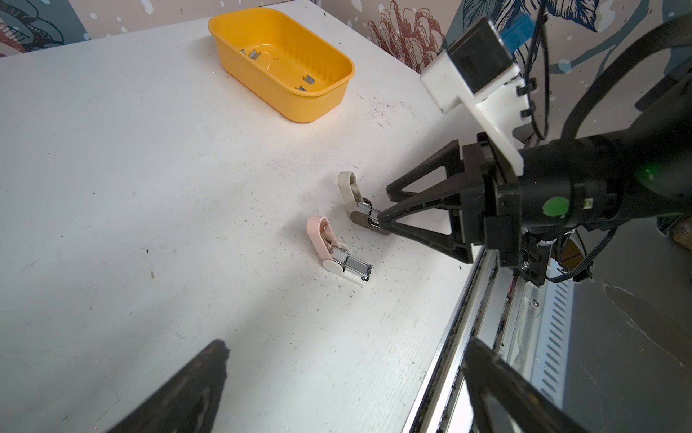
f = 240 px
Tell me if the yellow tray near 299,105 is beyond 7.1 in from the camera. Write 1 for yes and 0 for no.
1
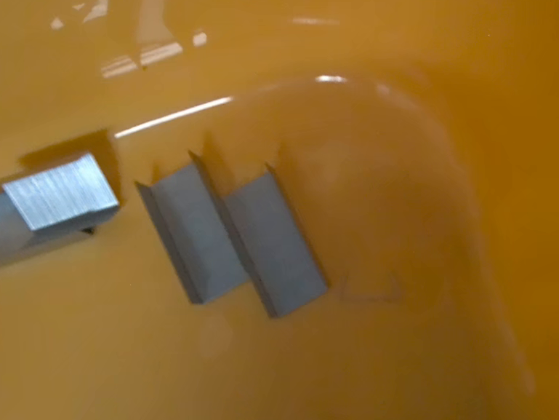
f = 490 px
Tell me if the surface at 382,119 is beyond 9 in from the camera. Write 1 for yes and 0 for no.
0
